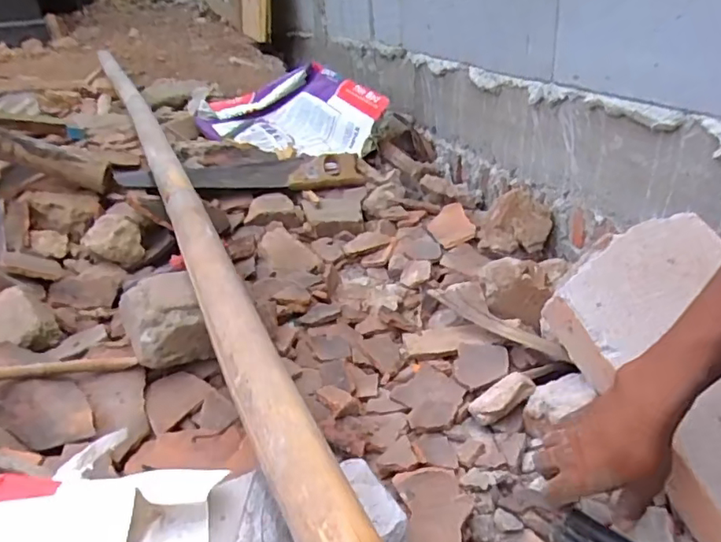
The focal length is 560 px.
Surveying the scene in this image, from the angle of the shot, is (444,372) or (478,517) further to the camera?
(444,372)

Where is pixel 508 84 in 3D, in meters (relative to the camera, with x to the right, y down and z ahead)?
(0.289, -0.365, 1.105)

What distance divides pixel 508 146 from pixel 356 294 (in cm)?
45.8

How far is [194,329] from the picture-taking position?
712 mm

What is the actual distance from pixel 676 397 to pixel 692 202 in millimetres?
461

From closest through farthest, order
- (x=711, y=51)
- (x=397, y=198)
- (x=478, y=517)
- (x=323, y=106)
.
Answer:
(x=478, y=517)
(x=711, y=51)
(x=397, y=198)
(x=323, y=106)

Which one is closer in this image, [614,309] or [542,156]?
[614,309]

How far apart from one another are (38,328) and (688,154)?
90.9 cm

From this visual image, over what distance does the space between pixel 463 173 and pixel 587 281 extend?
787 millimetres

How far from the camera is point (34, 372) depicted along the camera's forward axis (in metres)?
0.673

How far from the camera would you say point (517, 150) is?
113.4cm

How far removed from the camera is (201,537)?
477 millimetres

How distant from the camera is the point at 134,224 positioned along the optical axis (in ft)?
3.182

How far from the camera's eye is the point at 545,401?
638 mm

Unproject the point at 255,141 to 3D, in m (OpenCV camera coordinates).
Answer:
(-0.271, -0.334, 1.457)

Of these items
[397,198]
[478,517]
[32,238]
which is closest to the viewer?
[478,517]

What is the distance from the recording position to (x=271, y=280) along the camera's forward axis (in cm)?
93.9

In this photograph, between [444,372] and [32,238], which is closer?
[444,372]

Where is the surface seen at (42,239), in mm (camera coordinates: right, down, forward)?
(-563, -55, 999)

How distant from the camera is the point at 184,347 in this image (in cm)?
71.1

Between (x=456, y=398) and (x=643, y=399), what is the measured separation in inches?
12.01

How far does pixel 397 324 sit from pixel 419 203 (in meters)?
0.455

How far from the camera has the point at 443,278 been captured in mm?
951
